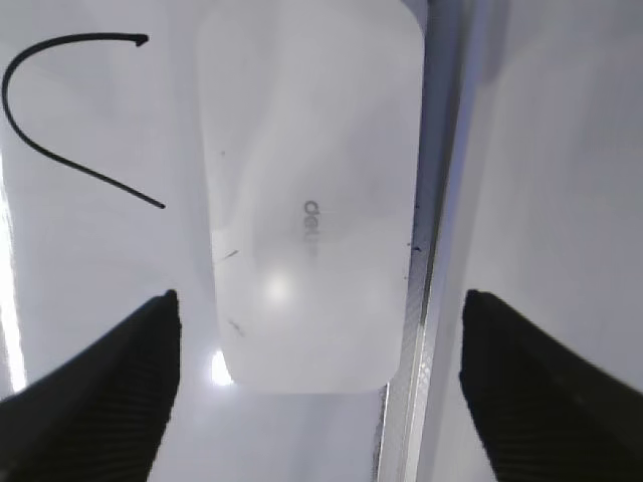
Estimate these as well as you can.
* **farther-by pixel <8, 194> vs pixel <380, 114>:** 4 cm
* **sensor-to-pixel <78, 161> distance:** 17 cm
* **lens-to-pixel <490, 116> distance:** 17 cm
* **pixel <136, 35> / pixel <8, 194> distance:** 8 cm
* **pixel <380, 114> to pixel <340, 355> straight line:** 8 cm
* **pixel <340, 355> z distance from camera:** 17 cm
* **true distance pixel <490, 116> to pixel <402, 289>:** 7 cm
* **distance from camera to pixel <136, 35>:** 16 cm
